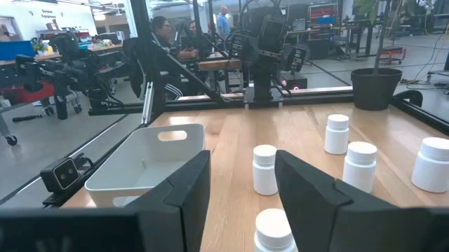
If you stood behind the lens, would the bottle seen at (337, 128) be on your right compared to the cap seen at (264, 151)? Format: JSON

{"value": "yes"}

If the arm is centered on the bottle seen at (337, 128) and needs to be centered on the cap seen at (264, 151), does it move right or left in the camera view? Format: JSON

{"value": "left"}

